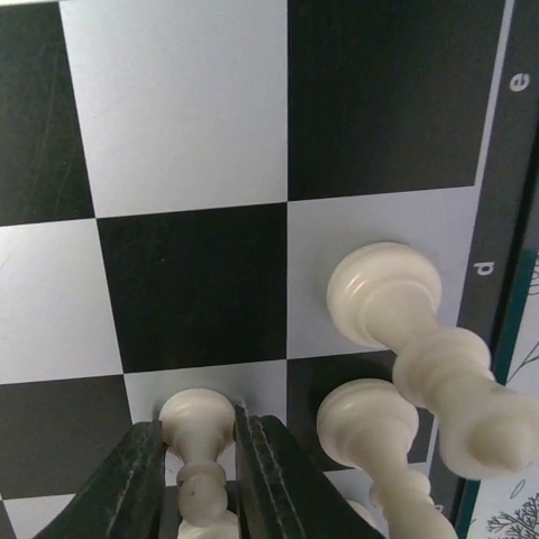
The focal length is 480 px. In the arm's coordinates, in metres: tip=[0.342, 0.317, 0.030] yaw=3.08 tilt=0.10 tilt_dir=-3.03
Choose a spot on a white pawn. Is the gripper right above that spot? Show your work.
White pawn: at (498, 423)
Spot straight below the gripper: (210, 445)
Error right in the picture ≈ 0.028 m
Error up in the picture ≈ 0.034 m
Picture right, in the arm's axes = (cos(yaw), sin(yaw)) = (cos(3.08), sin(3.08)) = (-0.998, 0.062)
Picture up, in the arm's axes = (-sin(yaw), cos(yaw)) = (-0.062, -0.998)
Move = error right * picture right + error up * picture up = 0.028 * (-0.998, 0.062) + 0.034 * (-0.062, -0.998) = (-0.030, -0.032) m
New position = tip + move = (0.342, 0.317) + (-0.030, -0.032) = (0.312, 0.285) m
Distance to move = sqrt((-0.030)^2 + (-0.032)^2) = 0.044 m
Lined up (within 0.02 m)? 0.044 >= 0.02, so no
